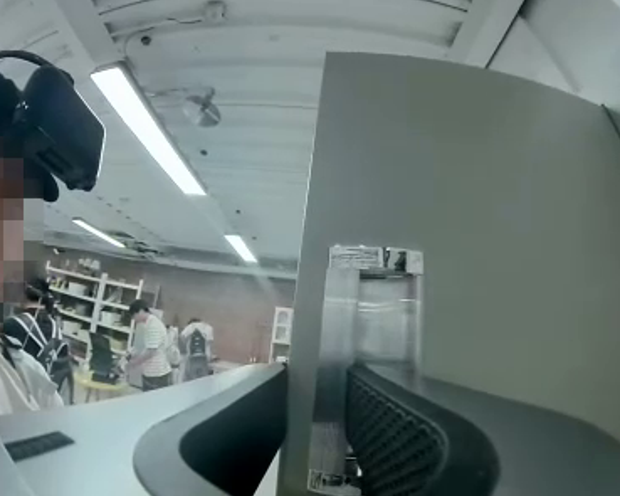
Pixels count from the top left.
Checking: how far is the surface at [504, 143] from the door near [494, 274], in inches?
2.8 inches

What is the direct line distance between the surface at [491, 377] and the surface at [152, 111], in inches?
61.0 inches

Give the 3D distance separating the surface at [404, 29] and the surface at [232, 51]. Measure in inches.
34.1 inches

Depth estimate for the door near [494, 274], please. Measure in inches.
4.0 inches

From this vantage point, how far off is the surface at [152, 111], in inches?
43.2 inches

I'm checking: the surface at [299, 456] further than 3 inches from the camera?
Yes

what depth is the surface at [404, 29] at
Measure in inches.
35.6 inches

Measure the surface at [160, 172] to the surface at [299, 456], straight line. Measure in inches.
112.8 inches

